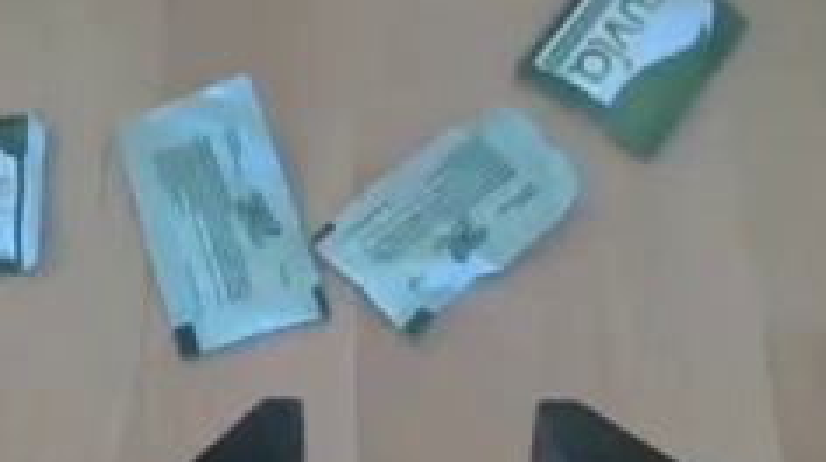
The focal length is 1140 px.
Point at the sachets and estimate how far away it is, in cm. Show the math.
Location: (222, 215)
Opposite edges: (145, 243), (291, 194)
Size in pixels = √((291 - 145)² + (243 - 194)²) = 154 px
Real size ≈ 3.5 cm
Distance = focal length · real size / size in pixels = 1140 · 3.5 / 154 = 25.9 cm
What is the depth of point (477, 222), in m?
0.264
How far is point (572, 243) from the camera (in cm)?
26.6
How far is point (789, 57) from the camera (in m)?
0.289
